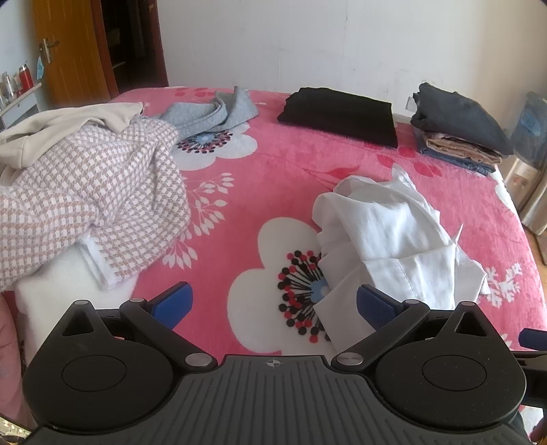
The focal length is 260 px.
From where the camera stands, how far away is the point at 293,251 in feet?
1.152

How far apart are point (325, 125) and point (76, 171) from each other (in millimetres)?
509

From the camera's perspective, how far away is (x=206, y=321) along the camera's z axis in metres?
0.283

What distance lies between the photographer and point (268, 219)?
0.386m

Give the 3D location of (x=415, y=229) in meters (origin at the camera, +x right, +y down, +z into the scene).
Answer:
(0.181, 0.008, 0.290)

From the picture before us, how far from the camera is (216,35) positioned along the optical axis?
1171 mm

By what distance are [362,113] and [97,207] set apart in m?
0.604

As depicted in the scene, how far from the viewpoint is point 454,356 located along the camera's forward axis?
0.164 feet

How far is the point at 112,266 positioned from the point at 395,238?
34.3 centimetres

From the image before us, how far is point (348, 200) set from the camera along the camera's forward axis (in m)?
0.280

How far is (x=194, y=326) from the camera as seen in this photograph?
27.8 cm

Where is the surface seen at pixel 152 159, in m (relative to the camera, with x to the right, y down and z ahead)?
(-0.191, -0.102, 0.361)

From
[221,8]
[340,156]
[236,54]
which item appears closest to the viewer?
[340,156]

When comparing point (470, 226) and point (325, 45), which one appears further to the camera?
point (325, 45)

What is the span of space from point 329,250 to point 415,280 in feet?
0.398

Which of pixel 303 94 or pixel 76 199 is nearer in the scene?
pixel 76 199

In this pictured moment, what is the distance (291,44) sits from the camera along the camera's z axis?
1.127 metres

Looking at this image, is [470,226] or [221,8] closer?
[470,226]

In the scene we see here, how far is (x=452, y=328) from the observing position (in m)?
0.063

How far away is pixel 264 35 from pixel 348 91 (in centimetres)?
56.6

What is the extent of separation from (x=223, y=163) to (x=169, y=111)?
208 mm

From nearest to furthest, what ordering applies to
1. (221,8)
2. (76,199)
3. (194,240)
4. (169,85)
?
(76,199) → (194,240) → (221,8) → (169,85)

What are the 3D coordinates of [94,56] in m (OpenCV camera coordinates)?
(-1.370, -1.280, 1.264)
